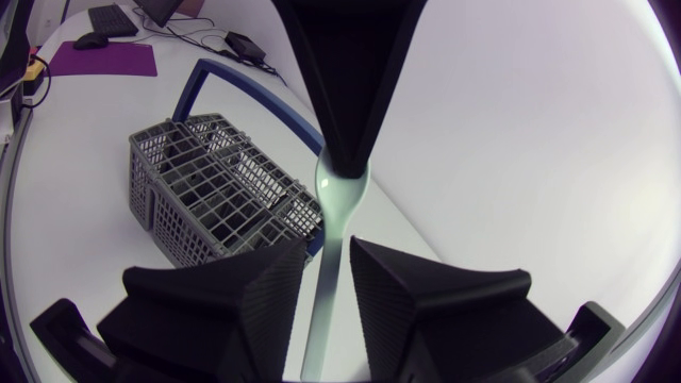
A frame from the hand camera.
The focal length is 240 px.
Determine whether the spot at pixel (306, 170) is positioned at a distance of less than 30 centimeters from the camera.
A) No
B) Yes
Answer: A
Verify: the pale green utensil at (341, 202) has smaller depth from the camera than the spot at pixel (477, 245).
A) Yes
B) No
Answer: A
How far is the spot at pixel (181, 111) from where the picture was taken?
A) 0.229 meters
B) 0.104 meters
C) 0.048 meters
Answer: A
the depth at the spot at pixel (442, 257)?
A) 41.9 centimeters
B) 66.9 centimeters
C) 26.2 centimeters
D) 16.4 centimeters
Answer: B
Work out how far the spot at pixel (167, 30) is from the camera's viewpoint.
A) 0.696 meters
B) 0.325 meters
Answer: A
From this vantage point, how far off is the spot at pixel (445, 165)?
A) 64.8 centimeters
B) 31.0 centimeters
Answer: A
